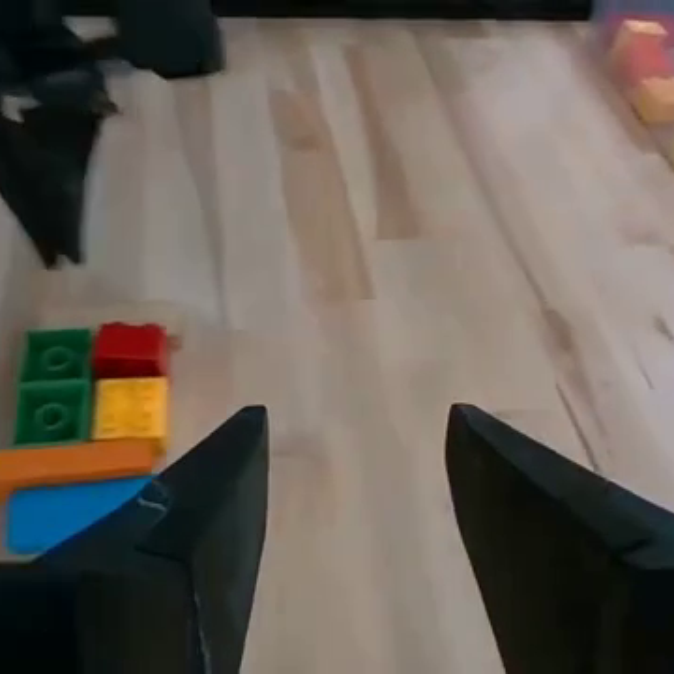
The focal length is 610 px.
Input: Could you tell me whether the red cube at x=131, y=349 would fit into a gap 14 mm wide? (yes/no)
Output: No.
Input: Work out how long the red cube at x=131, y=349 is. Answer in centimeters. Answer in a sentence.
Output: The estimate for the length of the red cube at x=131, y=349 is 3.5 cm.
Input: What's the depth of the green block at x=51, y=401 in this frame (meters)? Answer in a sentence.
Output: The estimated depth of the green block at x=51, y=401 from the camera is 0.282 m.
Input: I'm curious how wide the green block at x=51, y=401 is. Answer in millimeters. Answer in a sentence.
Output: The span of the green block at x=51, y=401 from edge to edge is 32 mm.
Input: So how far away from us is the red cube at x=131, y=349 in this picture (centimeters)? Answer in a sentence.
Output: In camera coordinates, the red cube at x=131, y=349 has a depth of 29.0 cm.
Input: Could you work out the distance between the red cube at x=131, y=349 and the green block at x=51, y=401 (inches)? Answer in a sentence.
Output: Measured in 3D, the distance from the red cube at x=131, y=349 to the green block at x=51, y=401 is 1.7 in.
